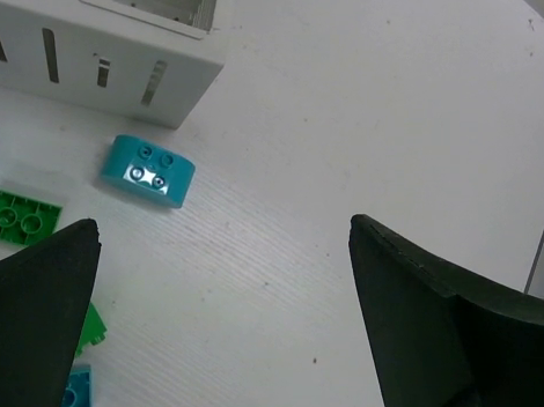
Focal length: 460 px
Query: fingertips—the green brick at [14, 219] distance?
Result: about 21.2cm
